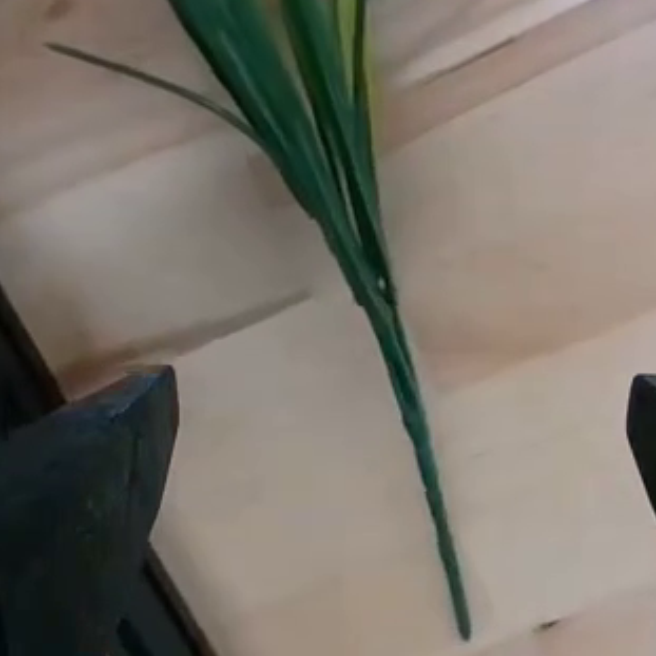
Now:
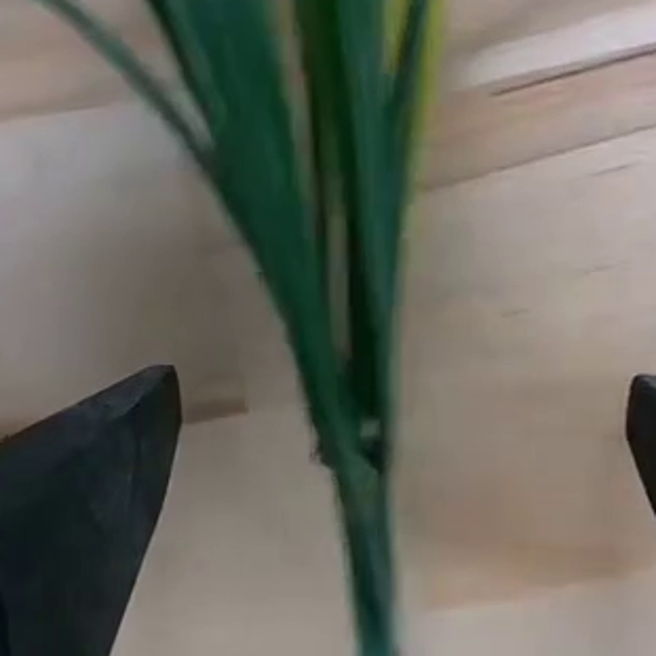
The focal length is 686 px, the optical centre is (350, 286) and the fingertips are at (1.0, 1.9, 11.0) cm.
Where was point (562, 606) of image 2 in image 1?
[525, 376]
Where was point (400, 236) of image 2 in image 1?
[378, 179]
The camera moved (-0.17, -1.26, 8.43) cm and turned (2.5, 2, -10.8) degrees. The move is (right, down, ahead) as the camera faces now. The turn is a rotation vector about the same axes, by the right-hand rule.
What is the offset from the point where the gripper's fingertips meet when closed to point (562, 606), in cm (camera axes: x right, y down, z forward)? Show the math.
Same point in image 1: (525, 376)
Lens distortion: small
Without the rotation = (525, 376) rotated by (-2.5, -2, 10.8) degrees = (478, 435)
Disparity in y = 435 - 606 = -171 px
Pixels from centre = 435 - 286 = 149 px
Depth = (focal length · move down - pixels from centre · move ahead) / disparity = (686 · (-1.26) - 149 · 8.43) / (-171) = (-864.36 - 1256.07) / (-171) = -2120.43 / (-171) = 12.4 cm
Right of the camera = (x - centre x) · depth / focal length = (562 - 350) · 12.4 / 686 = 3.8 cm
Down from the camera = (y - centre y) · depth / focal length = (606 - 286) · 12.4 / 686 = 5.8 cm
Offset = (right, down, depth) - fingertips = (3.8, 5.8, 12.4) - (1.0, 1.9, 11.0) = (2.8, 3.9, 1.4) cm
Between the fingers? no
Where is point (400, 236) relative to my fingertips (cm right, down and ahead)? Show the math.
Same point in image 1: (378, 179)
Lens distortion: small
Without the rotation = (378, 179) rotated by (-2.5, -2, 10.8) degrees = (371, 214)
Disparity in x = 371 - 400 = -29 px
Pixels from centre = 371 - 350 = 21 px
Depth = (focal length · move right - pixels from centre · move ahead) / disparity = (686 · (-0.17) - 21 · 8.43) / (-29) = (-116.62 - 177.03) / (-29) = -293.65 / (-29) = 10.1 cm
Right of the camera = (x - centre x) · depth / focal length = (400 - 350) · 10.1 / 686 = 0.7 cm
Down from the camera = (y - centre y) · depth / focal length = (236 - 286) · 10.1 / 686 = -0.7 cm
Offset = (right, down, depth) - fingertips = (0.7, -0.7, 10.1) - (1.0, 1.9, 11.0) = (-0.3, -2.6, -0.9) cm
Between the fingers? no
